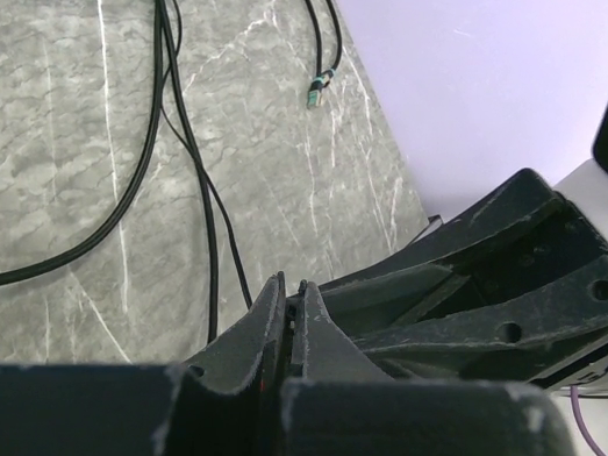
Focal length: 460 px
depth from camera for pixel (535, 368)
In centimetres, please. 15.6 centimetres
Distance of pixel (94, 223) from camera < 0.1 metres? No
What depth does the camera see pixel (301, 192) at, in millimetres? 484 millimetres
